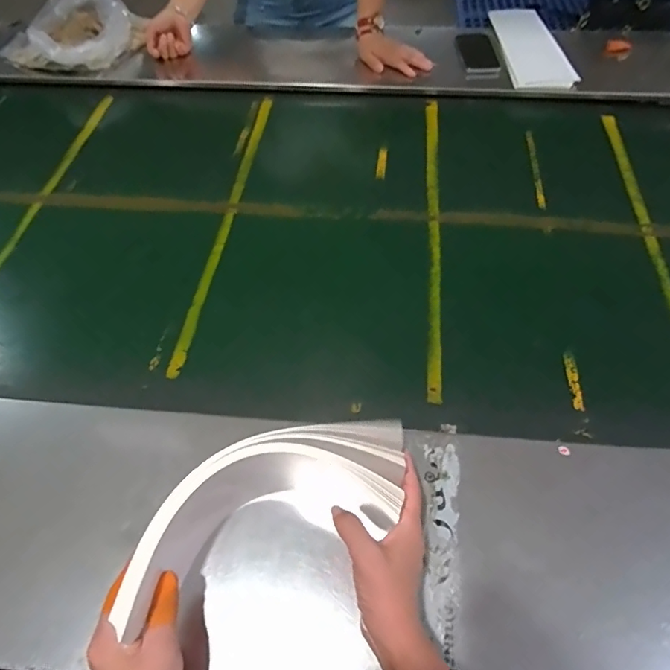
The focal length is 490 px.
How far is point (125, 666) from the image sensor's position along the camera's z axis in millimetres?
383

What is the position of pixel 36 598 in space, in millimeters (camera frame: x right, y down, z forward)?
(-384, 339, 635)

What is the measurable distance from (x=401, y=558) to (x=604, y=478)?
27.2 cm

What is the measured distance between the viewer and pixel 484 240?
87.3cm

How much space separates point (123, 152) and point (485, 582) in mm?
1051

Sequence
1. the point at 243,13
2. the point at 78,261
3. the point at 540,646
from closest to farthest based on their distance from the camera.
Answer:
the point at 540,646 → the point at 78,261 → the point at 243,13

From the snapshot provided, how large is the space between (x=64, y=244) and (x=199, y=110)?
1.573ft

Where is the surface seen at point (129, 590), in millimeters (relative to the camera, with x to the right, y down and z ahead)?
(-161, 200, 388)

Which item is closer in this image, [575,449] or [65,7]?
[575,449]

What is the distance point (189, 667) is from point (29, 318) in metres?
0.525

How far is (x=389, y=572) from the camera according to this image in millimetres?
397

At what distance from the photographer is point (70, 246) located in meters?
0.772

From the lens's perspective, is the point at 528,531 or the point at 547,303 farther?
the point at 547,303

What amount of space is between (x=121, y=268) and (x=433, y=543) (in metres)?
0.584

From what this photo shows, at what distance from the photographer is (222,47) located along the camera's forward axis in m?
1.315

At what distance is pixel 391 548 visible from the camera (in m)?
0.410

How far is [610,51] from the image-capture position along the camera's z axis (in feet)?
3.557

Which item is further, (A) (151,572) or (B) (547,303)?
(B) (547,303)

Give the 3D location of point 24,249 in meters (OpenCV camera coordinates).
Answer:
(-0.503, -0.138, 0.802)

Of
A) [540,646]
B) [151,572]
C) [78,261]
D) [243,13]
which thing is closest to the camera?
[151,572]

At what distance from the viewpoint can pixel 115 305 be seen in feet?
2.393

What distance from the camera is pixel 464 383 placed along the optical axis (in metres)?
0.920

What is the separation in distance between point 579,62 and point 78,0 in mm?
1152
